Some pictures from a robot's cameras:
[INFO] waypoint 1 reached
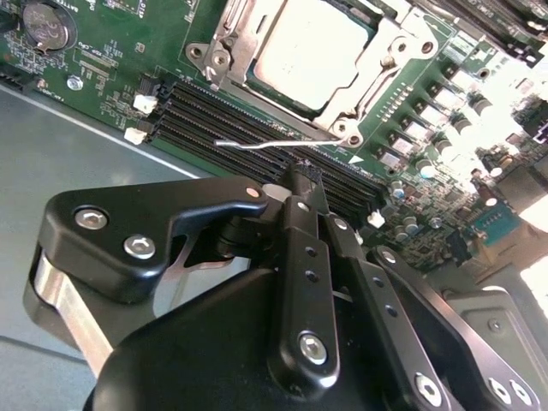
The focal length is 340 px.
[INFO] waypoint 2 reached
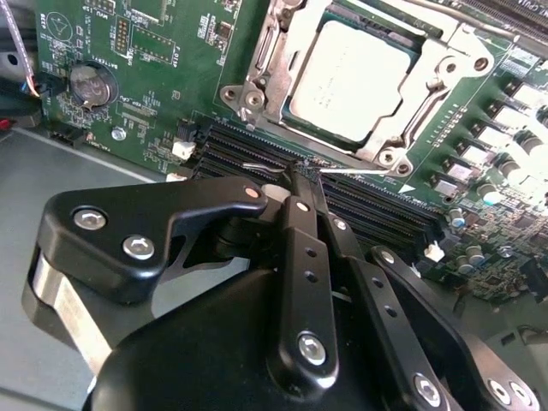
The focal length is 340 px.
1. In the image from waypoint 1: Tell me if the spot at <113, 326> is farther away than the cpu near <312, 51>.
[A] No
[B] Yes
[A] No
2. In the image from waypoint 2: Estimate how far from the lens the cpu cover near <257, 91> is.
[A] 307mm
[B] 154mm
[B] 154mm
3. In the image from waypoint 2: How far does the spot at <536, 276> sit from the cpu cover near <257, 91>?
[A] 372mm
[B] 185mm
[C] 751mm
[B] 185mm
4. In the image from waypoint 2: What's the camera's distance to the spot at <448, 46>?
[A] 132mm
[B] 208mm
[A] 132mm
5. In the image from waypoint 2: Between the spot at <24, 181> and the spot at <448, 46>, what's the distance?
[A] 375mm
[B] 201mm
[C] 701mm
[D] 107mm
[B] 201mm
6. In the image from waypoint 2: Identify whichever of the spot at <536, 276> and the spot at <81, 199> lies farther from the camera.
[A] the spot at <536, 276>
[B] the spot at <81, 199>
[A] the spot at <536, 276>
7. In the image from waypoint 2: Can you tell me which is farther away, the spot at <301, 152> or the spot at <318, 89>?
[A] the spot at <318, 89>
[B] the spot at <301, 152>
[B] the spot at <301, 152>
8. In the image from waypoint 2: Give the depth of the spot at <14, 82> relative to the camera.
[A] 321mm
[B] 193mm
[B] 193mm
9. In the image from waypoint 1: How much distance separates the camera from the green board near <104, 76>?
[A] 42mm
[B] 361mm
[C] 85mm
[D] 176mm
[D] 176mm
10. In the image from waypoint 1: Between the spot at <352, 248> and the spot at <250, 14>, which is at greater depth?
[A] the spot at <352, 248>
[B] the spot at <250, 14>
[B] the spot at <250, 14>
